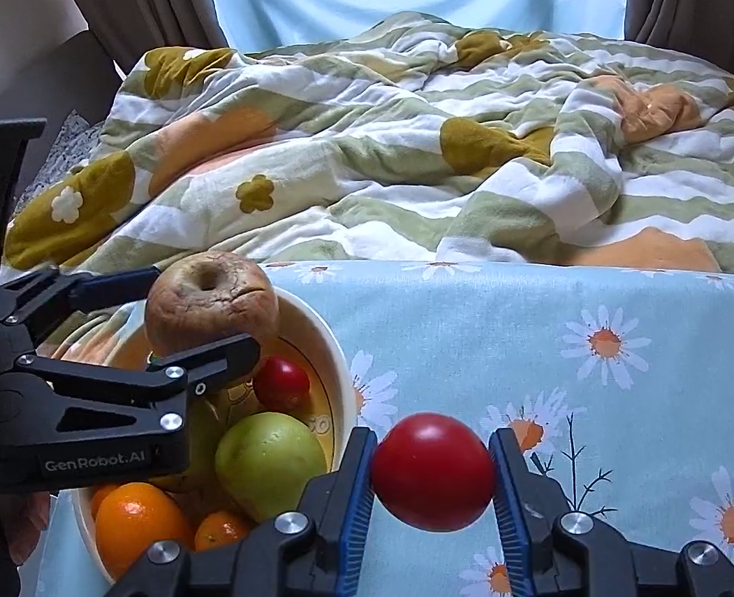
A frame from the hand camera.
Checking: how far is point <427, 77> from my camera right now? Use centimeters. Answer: ~85.6 centimeters.
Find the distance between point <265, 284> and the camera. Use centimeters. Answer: ~20.9 centimeters.
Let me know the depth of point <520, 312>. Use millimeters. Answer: ~244 millimeters.
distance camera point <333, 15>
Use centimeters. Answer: ~119.7 centimeters.
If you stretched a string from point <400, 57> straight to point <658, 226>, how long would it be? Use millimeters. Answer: ~678 millimeters.
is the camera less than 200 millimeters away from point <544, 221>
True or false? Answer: False.
